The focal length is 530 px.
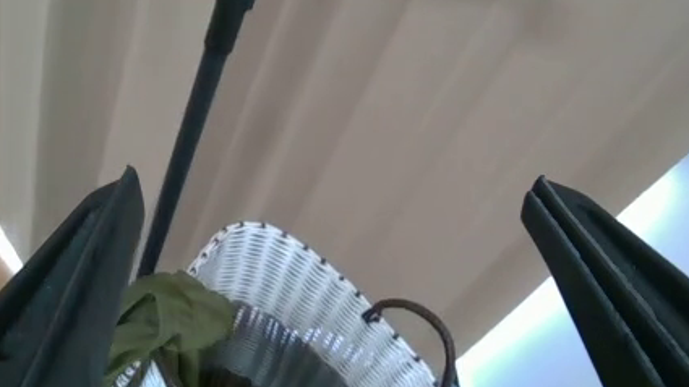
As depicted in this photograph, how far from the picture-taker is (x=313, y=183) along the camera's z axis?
0.974 metres

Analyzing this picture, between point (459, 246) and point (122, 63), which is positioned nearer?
point (122, 63)

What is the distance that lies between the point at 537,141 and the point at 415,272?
0.360 m

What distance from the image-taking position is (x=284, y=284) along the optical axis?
2.503ft

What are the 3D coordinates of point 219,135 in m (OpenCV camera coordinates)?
(-0.211, -0.097, 0.880)

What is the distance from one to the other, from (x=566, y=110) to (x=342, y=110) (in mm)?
352

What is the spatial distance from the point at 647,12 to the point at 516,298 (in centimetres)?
54.5

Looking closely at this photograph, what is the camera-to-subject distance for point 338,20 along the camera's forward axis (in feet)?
2.566

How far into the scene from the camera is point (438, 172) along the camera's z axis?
952 mm

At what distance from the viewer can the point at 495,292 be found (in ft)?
3.626

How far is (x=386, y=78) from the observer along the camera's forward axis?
2.795 ft

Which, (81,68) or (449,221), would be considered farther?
(449,221)

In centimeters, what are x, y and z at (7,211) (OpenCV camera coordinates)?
(-64.1, 3.3, 94.3)

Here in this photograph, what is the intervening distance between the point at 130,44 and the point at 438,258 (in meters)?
0.688

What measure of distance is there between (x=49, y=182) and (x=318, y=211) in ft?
1.622

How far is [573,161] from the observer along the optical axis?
3.008ft

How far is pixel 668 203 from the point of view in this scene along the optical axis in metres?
0.851

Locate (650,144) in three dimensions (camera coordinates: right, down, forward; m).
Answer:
(0.475, -0.074, 0.862)

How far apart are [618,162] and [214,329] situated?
27.92 inches

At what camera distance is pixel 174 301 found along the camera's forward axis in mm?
475
